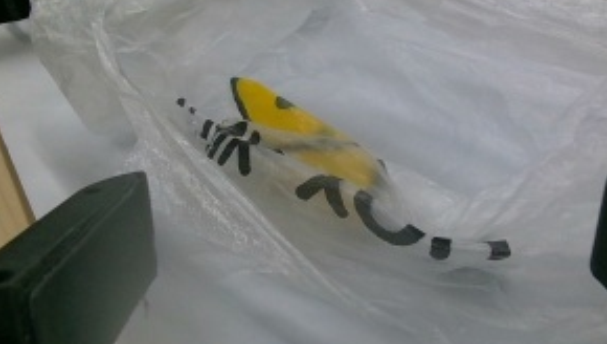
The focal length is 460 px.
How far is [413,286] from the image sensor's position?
0.172 m

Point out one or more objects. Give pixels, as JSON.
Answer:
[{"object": "bag", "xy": [471, 63]}]

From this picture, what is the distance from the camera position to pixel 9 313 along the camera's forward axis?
0.055m

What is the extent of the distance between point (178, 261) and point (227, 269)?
0.023 m

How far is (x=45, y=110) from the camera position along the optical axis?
34.1 cm

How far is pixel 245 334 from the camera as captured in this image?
167mm

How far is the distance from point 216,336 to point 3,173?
20.1cm

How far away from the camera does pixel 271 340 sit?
6.43 inches

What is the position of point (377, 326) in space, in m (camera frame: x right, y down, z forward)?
(0.027, 0.055, 0.162)

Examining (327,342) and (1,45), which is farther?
(1,45)

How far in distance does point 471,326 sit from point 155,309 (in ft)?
0.388

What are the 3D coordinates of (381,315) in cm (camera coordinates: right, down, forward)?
(2.9, 5.2, 16.5)

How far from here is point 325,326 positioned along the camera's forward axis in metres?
0.165

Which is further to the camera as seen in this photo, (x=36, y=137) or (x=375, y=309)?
(x=36, y=137)

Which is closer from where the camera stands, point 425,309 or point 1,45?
point 425,309

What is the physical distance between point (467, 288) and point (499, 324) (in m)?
0.017

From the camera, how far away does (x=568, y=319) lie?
15.7 centimetres

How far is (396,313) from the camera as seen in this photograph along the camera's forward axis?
6.51 inches
